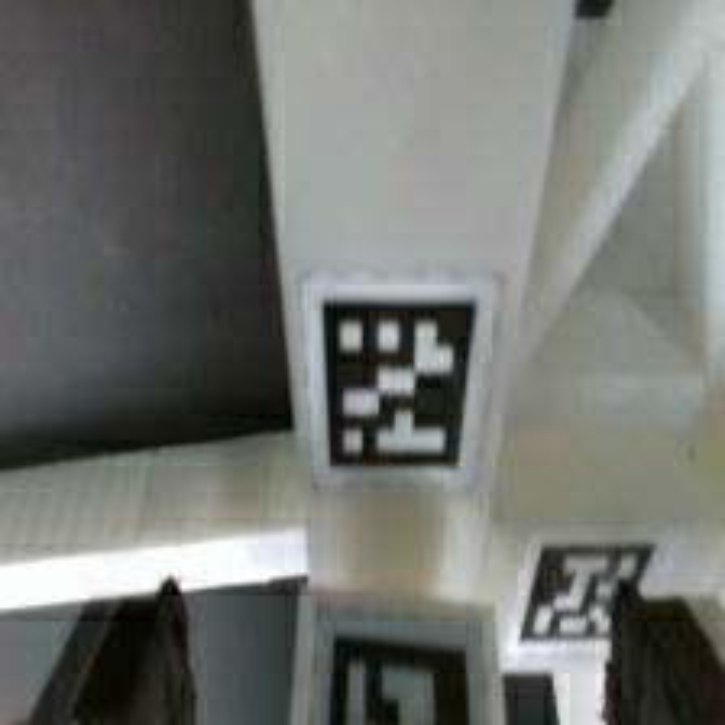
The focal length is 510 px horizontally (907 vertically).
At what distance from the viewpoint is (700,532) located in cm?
8.8

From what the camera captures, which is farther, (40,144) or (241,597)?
(241,597)

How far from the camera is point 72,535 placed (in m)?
0.228

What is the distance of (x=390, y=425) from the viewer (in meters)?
0.078

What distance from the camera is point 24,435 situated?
0.236 metres

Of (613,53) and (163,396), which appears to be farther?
(163,396)

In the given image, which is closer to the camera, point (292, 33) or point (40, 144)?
point (292, 33)

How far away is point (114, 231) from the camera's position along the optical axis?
0.621ft

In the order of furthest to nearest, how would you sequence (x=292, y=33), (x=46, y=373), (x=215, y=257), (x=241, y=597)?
(x=241, y=597)
(x=46, y=373)
(x=215, y=257)
(x=292, y=33)

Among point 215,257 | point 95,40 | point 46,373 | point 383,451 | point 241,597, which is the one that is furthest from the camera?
point 241,597

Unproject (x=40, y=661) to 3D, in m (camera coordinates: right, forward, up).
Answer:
(-0.212, 0.332, -0.111)

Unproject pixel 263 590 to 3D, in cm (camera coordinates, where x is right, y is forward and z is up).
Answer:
(-6.0, 29.4, -7.5)

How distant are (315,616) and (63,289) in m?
0.168

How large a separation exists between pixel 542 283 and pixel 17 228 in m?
0.192

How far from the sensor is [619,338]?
89 mm

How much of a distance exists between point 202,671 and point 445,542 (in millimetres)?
290

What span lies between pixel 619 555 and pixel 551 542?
0.50 inches

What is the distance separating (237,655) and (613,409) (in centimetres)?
28.5

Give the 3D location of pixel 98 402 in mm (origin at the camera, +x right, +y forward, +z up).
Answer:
(-119, 227, -11)

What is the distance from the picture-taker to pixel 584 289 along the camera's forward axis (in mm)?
94

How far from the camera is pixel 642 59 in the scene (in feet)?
0.217

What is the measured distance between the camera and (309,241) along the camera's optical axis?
0.063m

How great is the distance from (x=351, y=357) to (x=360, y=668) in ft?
0.090
